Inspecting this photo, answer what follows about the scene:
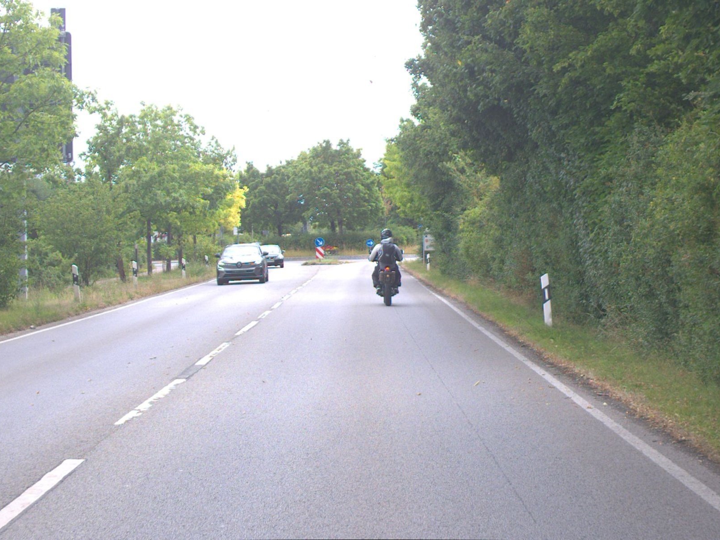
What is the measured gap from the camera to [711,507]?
8829 mm

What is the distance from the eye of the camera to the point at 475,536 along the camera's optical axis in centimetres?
786

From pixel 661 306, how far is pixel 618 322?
5854 mm

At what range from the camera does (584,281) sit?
26.8 m

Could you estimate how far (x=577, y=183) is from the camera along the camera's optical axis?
24252mm

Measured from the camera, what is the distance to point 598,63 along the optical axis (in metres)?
19.7

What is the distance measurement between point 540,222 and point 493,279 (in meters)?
13.4

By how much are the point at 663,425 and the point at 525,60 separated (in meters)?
9.53

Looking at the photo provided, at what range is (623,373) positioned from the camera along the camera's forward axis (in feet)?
54.2

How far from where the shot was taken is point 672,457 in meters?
10.8

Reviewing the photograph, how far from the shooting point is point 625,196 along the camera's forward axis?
20.1 m

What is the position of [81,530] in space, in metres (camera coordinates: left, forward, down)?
(1.44, 7.98, 1.34)

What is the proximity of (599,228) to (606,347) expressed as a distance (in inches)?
122

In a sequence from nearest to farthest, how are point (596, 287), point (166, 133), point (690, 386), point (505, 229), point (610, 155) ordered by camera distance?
point (690, 386) < point (610, 155) < point (596, 287) < point (505, 229) < point (166, 133)

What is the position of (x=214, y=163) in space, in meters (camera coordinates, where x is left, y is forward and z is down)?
(6.19, 65.75, -4.53)

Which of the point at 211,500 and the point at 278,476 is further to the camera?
the point at 278,476

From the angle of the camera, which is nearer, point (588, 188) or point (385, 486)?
point (385, 486)

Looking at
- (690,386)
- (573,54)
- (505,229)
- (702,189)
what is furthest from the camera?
(505,229)

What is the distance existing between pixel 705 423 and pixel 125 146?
46.0 metres

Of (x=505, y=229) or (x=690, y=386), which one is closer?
(x=690, y=386)

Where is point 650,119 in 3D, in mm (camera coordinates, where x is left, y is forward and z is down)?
(-3504, 18606, -1799)

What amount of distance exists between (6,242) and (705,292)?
22.4 meters

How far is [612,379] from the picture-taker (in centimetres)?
1629
